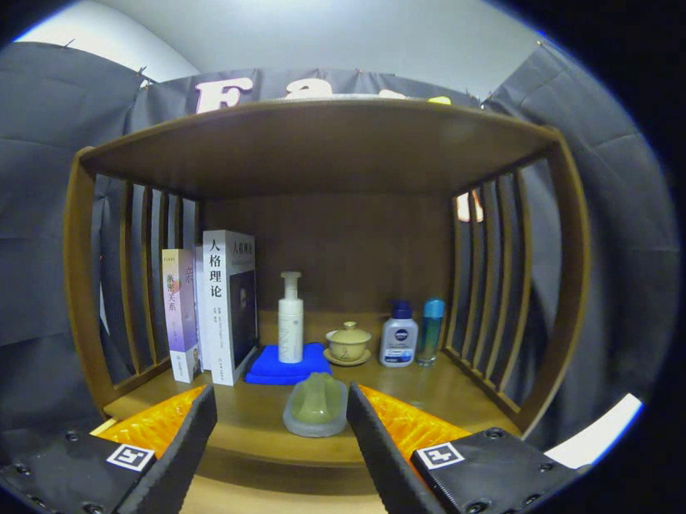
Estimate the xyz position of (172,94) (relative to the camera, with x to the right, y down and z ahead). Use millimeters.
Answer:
(-752, -967, 916)

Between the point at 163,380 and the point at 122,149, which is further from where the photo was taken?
the point at 163,380

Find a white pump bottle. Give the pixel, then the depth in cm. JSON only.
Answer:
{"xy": [292, 317], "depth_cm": 43.1}

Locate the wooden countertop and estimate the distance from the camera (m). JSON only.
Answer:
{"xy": [246, 439], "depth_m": 0.221}

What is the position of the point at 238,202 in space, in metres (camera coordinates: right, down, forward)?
(-0.213, -0.135, 0.536)

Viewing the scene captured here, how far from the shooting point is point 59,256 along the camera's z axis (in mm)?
516

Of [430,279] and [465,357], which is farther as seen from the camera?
[430,279]

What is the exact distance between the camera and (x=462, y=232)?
1.623 feet

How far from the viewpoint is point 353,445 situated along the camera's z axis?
22.9cm

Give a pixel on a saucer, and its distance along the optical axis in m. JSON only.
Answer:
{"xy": [348, 363], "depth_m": 0.441}

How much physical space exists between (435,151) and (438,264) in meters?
0.29

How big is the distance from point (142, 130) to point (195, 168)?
12.9 centimetres

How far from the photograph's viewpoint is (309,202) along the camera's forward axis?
0.54 meters

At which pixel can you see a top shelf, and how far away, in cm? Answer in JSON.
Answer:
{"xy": [321, 143], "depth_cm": 28.7}

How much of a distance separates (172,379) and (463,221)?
60.6 centimetres

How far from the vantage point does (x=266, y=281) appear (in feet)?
1.74

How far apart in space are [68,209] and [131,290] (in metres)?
0.17

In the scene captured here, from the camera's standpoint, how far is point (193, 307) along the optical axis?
1.178ft

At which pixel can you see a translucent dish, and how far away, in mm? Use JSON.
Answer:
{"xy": [315, 405], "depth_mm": 258}

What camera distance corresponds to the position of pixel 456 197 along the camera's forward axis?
50.3cm

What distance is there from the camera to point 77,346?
0.18 meters

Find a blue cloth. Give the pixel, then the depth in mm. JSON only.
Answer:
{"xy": [279, 367], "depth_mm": 382}

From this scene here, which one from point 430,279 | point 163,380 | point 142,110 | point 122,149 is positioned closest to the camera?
point 122,149
